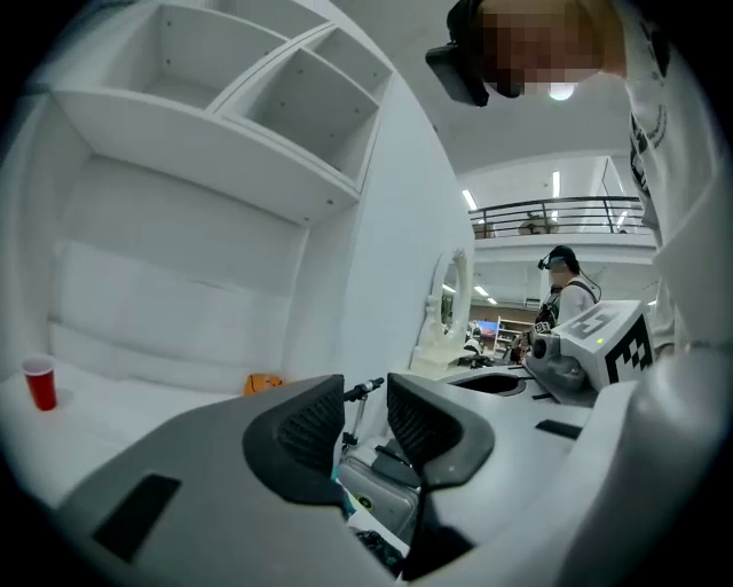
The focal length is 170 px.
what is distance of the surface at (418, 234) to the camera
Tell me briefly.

It's 93.5 cm away.

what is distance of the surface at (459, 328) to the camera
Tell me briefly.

It's 127.4 cm away.

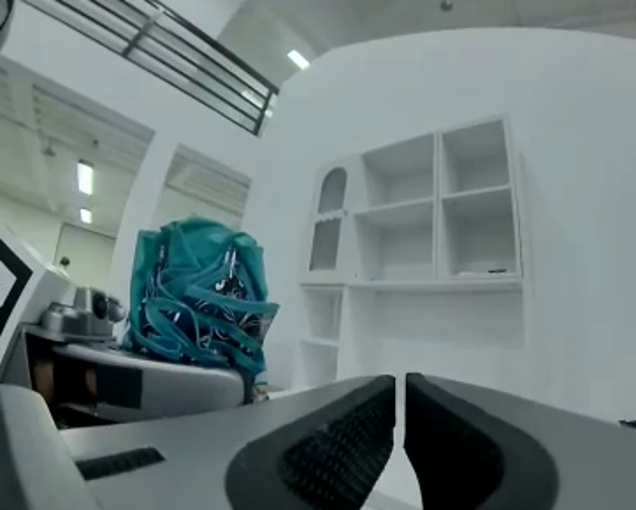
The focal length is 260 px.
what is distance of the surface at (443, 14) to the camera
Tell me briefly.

It's 188.6 cm away.

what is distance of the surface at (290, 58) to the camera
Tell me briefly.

It's 308.5 cm away.

